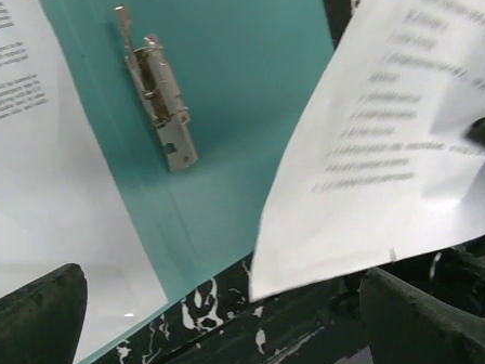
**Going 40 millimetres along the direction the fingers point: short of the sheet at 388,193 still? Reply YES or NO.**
YES.

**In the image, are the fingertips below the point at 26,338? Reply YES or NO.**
NO.

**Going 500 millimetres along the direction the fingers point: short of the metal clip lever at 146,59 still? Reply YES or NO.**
NO.

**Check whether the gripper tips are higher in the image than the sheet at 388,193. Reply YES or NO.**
NO.

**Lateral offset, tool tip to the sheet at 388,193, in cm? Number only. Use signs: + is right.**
+9.0

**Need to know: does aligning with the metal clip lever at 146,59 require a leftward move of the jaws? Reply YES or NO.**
YES.

